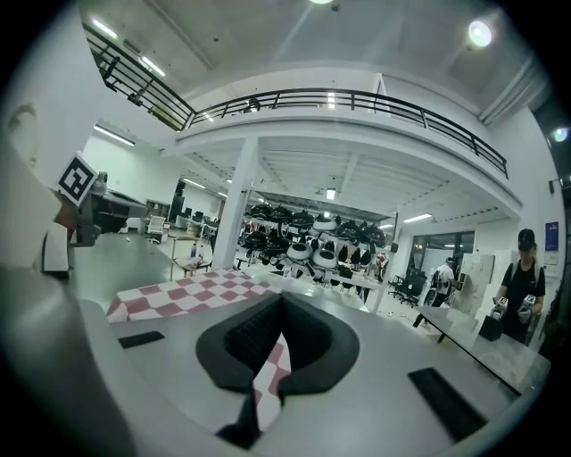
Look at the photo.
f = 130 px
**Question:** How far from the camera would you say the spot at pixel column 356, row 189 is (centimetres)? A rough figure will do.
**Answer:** 325 cm

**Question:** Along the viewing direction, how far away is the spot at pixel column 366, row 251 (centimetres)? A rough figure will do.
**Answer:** 189 cm

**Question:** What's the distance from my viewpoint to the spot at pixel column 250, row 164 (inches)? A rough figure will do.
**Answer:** 70 in

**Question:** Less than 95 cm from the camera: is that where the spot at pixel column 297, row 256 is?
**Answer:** nope

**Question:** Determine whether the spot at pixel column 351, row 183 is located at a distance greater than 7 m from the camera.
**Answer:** nope

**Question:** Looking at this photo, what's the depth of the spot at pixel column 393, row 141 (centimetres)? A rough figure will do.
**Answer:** 123 cm

